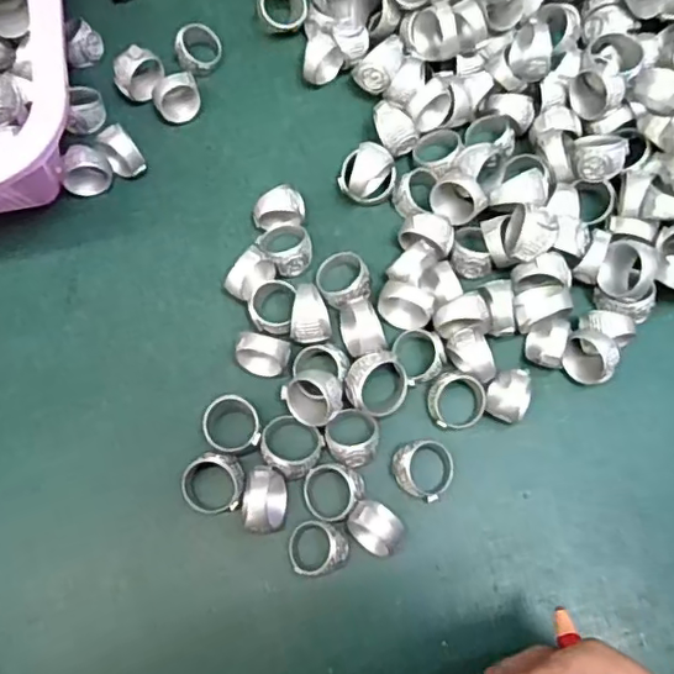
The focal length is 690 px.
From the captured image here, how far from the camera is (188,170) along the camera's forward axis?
1.188ft

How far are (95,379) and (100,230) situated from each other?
79 millimetres

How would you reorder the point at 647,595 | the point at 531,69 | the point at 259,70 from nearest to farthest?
the point at 647,595
the point at 531,69
the point at 259,70

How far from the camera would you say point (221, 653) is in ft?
0.960

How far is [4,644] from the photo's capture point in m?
0.296

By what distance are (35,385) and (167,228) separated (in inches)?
3.92

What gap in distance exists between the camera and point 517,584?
11.84 inches

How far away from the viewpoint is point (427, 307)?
31.7 centimetres

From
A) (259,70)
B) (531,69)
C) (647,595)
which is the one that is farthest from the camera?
(259,70)

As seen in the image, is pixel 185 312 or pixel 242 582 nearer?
pixel 242 582

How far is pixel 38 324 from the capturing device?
1.116 ft

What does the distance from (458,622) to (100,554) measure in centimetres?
15.9

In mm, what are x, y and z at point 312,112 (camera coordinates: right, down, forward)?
(-13, -120, 372)

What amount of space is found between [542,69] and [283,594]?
268 millimetres

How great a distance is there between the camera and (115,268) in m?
0.348

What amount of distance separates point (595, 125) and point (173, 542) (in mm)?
285

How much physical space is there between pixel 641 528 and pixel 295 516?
153mm

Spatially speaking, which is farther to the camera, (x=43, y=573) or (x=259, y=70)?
(x=259, y=70)

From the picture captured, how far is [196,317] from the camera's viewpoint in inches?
13.36

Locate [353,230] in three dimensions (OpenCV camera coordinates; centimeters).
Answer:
(0.8, -5.4, 35.2)

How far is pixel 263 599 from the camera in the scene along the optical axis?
0.298 meters

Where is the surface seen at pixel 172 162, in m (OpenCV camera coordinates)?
(-0.086, -0.092, 0.363)

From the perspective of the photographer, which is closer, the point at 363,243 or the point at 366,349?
the point at 366,349
